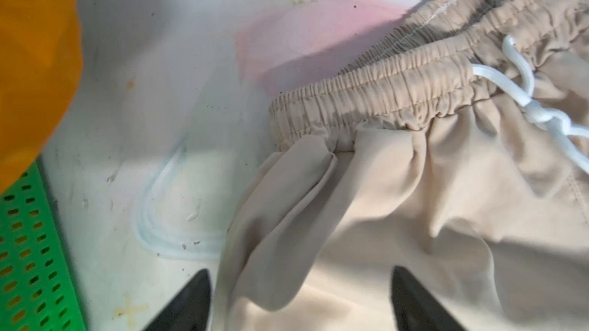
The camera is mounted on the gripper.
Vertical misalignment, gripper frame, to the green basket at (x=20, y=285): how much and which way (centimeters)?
down 4.0 centimeters
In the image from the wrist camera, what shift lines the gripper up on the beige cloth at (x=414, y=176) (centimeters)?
right 7.0 centimeters and up 0.5 centimeters
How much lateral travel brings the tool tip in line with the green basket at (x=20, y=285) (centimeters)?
left 15.5 centimeters
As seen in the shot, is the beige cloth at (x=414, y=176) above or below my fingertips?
above
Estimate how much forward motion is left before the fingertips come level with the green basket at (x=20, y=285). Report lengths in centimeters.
approx. 2.5 centimeters
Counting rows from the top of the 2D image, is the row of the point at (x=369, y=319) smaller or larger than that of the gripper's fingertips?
larger
